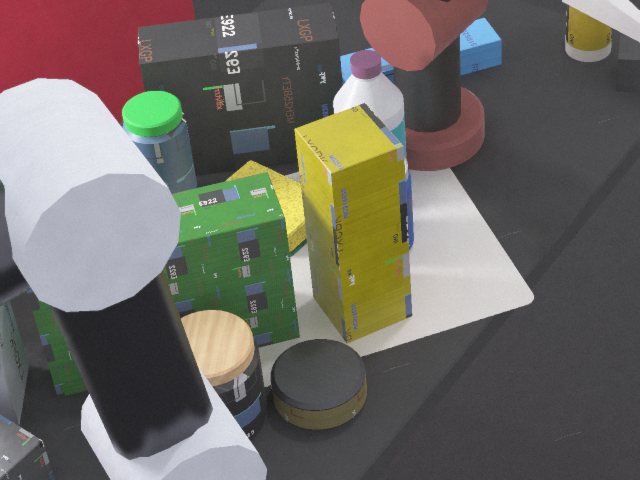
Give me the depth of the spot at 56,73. roughly 2.01m
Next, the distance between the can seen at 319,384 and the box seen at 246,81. roughly 0.36m
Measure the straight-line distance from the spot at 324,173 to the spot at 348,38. roughly 0.51m
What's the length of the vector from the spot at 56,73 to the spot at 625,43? roughly 0.76m
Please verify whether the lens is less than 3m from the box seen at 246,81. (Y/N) Y
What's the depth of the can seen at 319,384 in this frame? roughly 1.36m
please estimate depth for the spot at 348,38 roughly 1.79m
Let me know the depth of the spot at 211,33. roughly 1.56m
